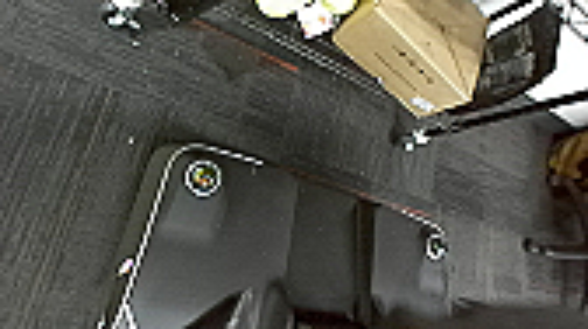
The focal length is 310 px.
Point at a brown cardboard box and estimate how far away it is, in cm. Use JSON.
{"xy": [414, 40], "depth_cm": 64.0}
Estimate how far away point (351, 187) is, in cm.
97.0
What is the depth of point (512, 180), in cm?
140.1
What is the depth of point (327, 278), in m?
0.59
